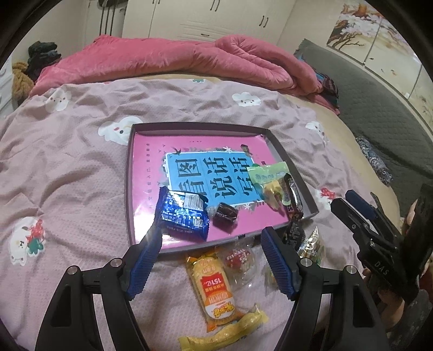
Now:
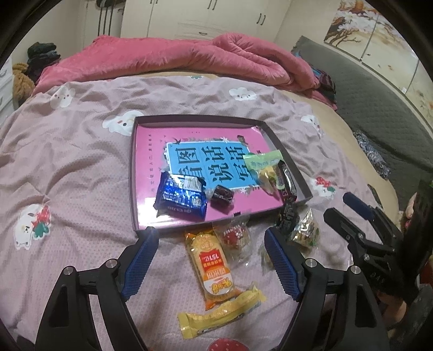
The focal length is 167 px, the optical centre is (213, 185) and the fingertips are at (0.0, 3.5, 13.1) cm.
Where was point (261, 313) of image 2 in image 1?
[263, 334]
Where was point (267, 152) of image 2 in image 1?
[272, 164]
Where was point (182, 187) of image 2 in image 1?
[183, 205]
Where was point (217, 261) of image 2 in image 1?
[220, 285]
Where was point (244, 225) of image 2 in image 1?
[248, 247]
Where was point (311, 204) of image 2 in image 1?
[316, 219]
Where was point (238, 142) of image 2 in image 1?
[242, 152]
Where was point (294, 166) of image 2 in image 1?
[300, 178]
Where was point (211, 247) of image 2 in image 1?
[213, 272]
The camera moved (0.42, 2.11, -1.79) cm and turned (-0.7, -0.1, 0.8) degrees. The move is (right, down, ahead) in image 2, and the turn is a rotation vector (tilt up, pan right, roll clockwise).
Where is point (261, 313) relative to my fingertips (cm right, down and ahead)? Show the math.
Same point in image 1: (263, 334)
Lens distortion: too large to triangulate
Depth: about 16.3 cm
Right of the camera: about 6.3 cm
Down from the camera: about 16.7 cm
Offset = (right, down, depth) - fingertips = (6.3, 16.7, 16.3) - (0.0, 3.5, 13.1) = (6.3, 13.2, 3.2) cm
Would the fingertips close on that exact spot? no
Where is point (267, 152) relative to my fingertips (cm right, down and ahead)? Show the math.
Same point in image 1: (272, 164)
Lens distortion: small
Corrected for the turn = (272, 164) rotated by (0.7, 0.1, -0.8) degrees = (272, 161)
Parallax in y = 161 - 152 = 9 px, too small to triangulate
Depth: about 32.1 cm
Right of the camera: about 11.0 cm
Down from the camera: about -6.5 cm
Offset = (right, down, depth) - fingertips = (11.0, -6.5, 32.1) - (0.0, 3.5, 13.1) = (11.0, -10.0, 19.0) cm
Would the fingertips close on that exact spot? no
